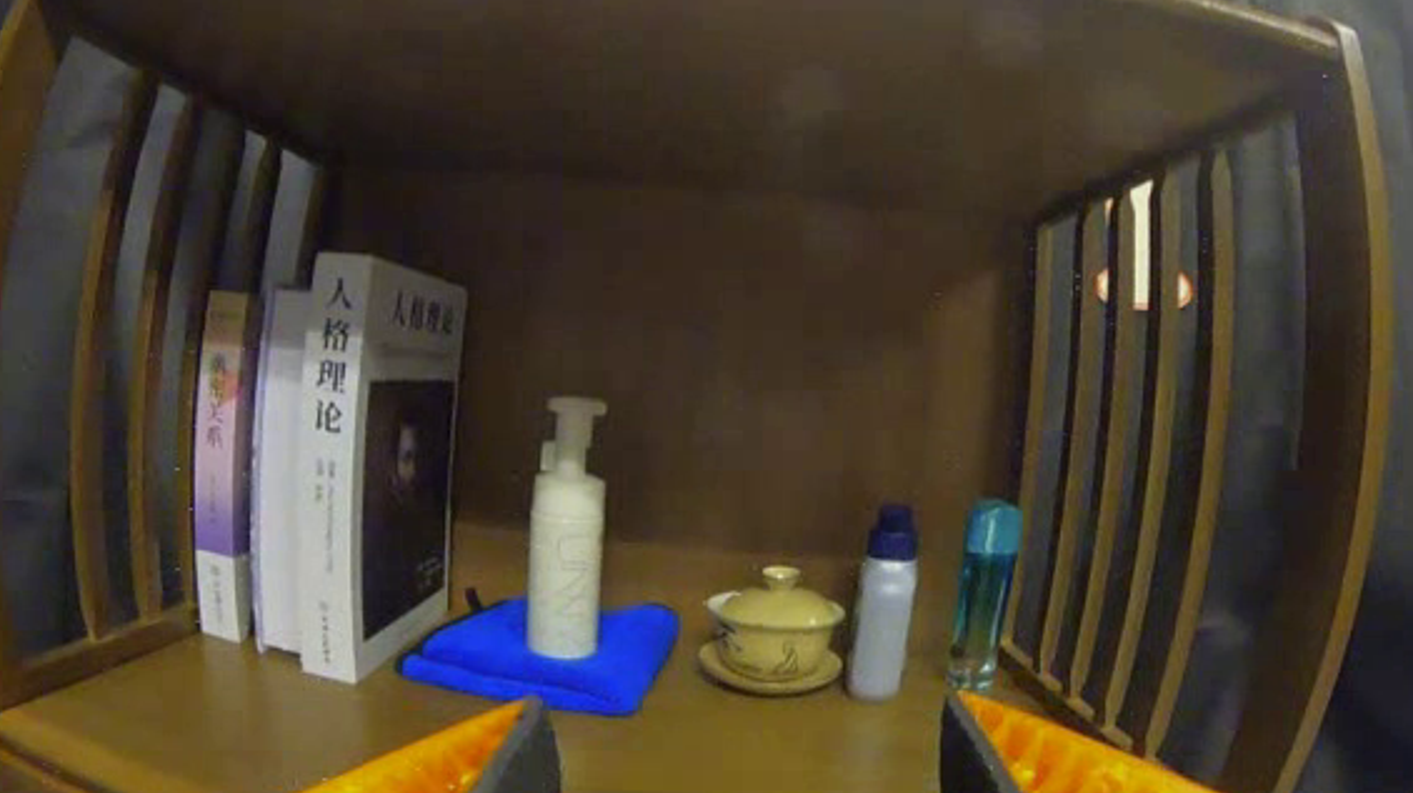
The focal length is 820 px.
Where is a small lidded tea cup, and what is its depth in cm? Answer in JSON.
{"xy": [779, 626], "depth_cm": 43.4}
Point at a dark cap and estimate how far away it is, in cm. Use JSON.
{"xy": [894, 529], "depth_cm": 45.7}
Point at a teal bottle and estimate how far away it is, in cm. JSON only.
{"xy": [981, 584], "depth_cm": 47.6}
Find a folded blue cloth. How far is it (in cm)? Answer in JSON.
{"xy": [518, 671], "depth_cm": 41.1}
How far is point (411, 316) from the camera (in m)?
0.45
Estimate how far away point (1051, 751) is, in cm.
11.7
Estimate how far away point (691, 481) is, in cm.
56.3
